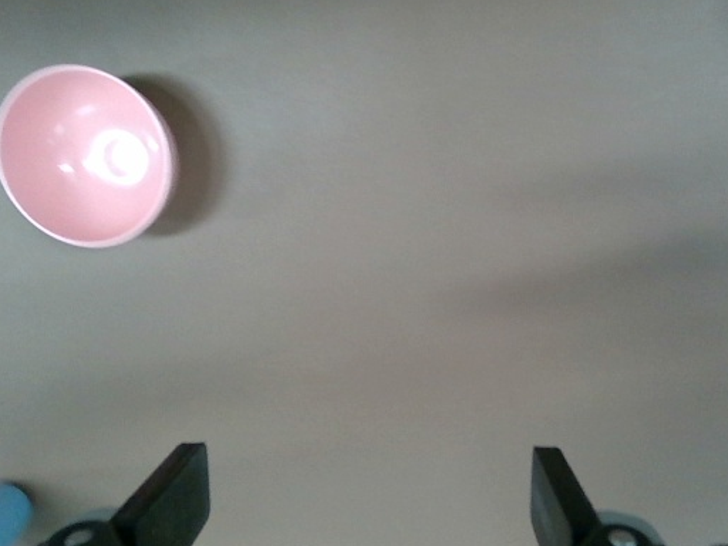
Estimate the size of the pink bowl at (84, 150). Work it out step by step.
Physical size ≈ 14.1 cm
Opposite edges: (14, 87), (151, 224)
Size in pixels = √((151 - 14)² + (224 - 87)²) = 194 px
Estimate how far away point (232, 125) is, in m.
0.457
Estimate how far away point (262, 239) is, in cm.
47.8
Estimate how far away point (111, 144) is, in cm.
45.3
